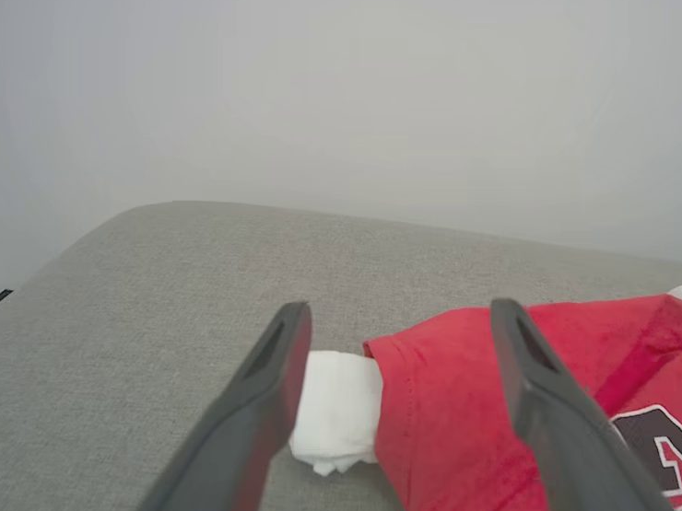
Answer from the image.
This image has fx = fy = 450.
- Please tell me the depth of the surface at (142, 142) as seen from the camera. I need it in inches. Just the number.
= 27.2
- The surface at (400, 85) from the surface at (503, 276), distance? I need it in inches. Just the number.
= 12.8
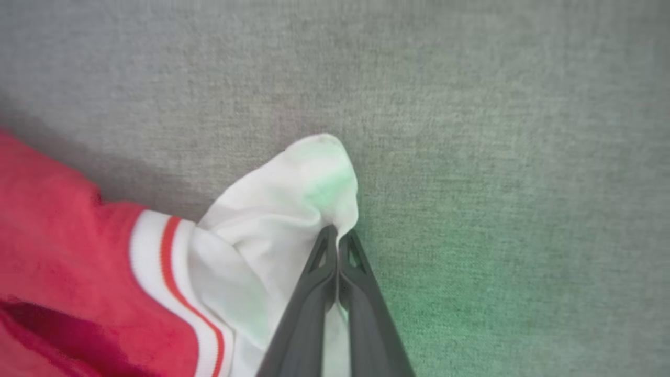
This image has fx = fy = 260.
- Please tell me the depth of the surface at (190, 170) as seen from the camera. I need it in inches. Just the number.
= 4.0
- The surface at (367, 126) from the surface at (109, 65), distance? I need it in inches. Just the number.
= 4.3
